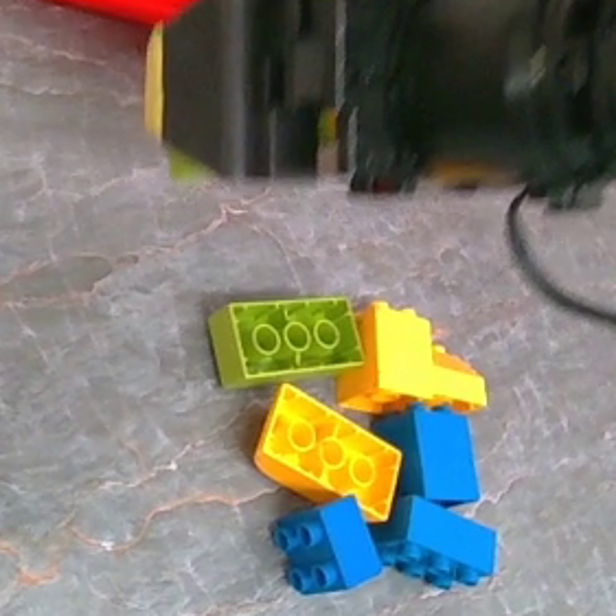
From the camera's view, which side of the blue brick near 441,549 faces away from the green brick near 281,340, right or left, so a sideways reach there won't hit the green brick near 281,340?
Right

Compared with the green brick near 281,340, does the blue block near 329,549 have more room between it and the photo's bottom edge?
No

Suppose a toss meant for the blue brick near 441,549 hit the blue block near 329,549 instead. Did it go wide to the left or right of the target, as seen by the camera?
Left

